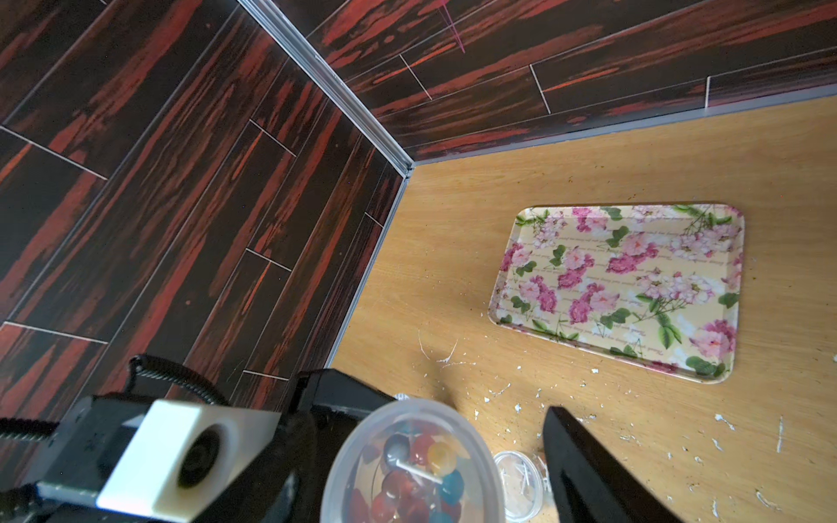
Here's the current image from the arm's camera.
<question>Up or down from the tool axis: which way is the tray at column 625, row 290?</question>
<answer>down</answer>
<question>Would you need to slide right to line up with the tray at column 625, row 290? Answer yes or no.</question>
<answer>yes</answer>
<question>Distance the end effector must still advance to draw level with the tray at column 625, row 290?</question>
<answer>approximately 28.2 cm</answer>
